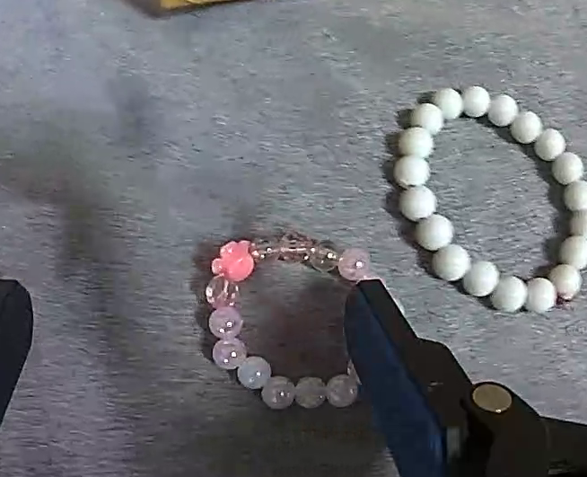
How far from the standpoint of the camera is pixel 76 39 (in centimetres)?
16.5

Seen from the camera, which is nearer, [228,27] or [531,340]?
[531,340]

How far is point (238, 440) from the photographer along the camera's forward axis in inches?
4.86

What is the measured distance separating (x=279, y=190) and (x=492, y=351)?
0.238 feet

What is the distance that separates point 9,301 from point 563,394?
13.7 centimetres

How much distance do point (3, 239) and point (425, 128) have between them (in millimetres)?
124

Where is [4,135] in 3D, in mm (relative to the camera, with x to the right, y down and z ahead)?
(-87, -30, 149)

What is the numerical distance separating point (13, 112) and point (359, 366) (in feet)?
0.413

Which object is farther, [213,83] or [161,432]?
[213,83]

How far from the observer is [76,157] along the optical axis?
0.486 ft

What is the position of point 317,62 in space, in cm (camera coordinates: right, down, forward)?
(0.8, -5.5, 16.8)

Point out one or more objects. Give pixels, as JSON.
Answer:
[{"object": "pink bracelet", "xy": [231, 339]}]

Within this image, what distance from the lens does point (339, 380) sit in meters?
0.130

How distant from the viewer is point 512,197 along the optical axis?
6.09 inches

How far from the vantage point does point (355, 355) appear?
0.378 ft

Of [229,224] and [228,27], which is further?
[228,27]

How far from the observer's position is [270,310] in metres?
0.136

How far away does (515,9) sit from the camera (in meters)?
0.182
